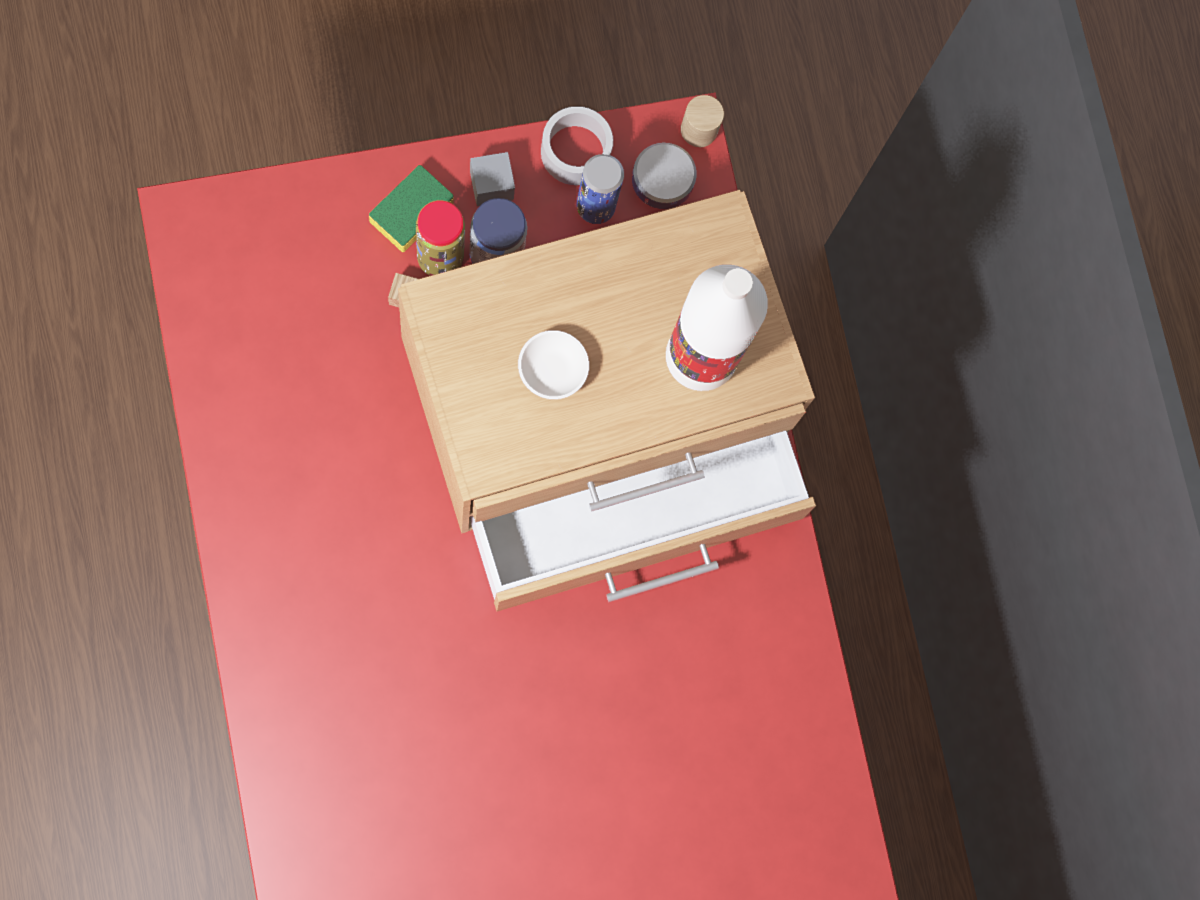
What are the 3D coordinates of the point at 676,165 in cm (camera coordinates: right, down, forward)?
(10.3, -38.2, 271.8)

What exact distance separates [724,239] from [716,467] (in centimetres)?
32.5

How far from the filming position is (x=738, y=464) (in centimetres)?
266.3

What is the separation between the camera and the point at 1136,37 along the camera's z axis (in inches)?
150.95

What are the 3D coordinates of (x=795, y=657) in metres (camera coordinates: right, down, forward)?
(0.253, 0.269, 2.628)

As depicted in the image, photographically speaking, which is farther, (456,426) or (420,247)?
(420,247)

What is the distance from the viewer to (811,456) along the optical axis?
3.616 metres

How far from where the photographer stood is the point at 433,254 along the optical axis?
8.511 ft

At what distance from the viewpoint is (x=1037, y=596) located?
9.361ft

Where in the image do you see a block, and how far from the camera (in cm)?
(492,178), 267.8 cm

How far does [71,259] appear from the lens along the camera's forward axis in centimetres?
358.7

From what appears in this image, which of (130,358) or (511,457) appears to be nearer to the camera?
(511,457)

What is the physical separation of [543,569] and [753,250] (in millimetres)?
492

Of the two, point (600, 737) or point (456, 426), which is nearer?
point (456, 426)

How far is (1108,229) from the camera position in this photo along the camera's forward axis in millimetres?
2350

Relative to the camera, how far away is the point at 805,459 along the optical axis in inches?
142.28

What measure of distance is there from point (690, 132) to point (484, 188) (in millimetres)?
291

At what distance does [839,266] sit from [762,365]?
46.90 inches
